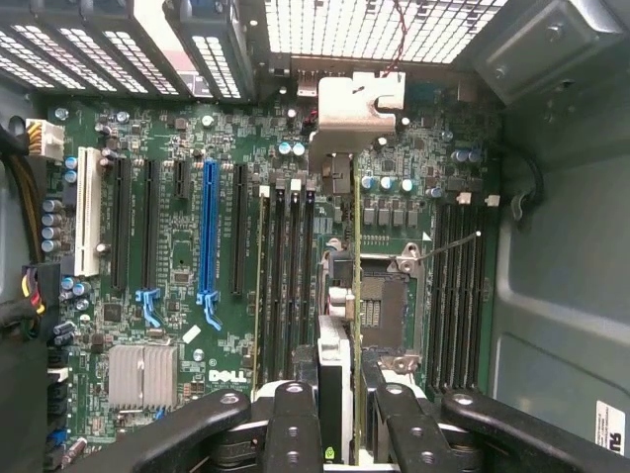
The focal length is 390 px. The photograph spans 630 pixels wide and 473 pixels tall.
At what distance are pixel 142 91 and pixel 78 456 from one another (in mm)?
258

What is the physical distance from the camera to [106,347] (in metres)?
0.271

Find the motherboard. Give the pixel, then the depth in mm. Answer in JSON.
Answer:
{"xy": [176, 267], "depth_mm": 273}

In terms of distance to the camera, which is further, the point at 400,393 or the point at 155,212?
the point at 155,212

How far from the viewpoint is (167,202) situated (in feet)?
0.893

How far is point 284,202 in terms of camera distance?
270 mm

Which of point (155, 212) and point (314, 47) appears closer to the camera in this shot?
point (314, 47)

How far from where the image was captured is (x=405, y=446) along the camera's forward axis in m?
0.080

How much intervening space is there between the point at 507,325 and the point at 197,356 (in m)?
0.218

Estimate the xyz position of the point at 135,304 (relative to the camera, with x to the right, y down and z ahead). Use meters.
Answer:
(-0.127, 0.048, 0.272)

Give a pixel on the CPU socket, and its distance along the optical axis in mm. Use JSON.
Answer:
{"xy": [387, 307], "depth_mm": 278}

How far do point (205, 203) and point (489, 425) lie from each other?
218 mm

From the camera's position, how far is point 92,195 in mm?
258

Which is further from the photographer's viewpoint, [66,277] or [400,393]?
[66,277]

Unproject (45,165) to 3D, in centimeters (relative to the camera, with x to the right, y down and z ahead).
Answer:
(-18.6, -4.9, 26.5)

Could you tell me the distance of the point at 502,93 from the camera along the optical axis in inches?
8.94

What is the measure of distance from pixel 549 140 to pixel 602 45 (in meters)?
0.085

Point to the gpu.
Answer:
[337, 326]

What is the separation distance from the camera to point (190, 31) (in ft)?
0.568

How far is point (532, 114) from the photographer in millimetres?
246
